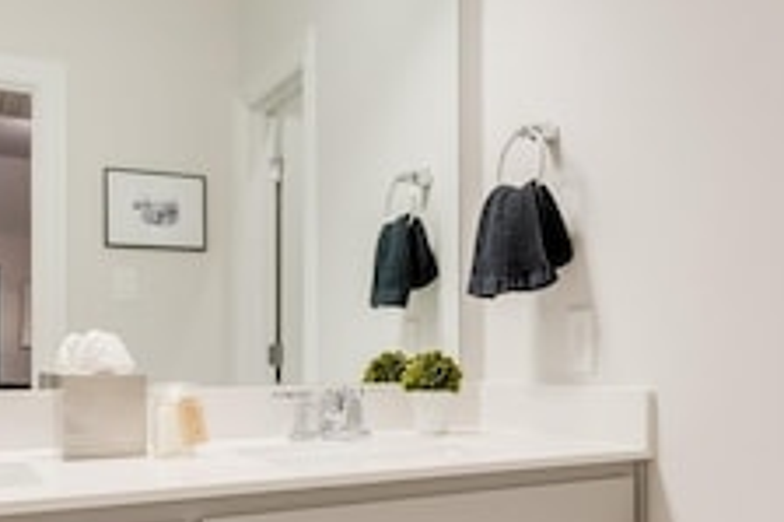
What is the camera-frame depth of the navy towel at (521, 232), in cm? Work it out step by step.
Edge pixels: (529, 179), (529, 293)
Real span across the line of sight ~ 21.2 cm
Span in pixels = 293 - 179 = 114 px
Focal length ~ 930 px
Depth = focal length * real span / span in pixels = 930 * 21.2 / 114 = 172.9 cm
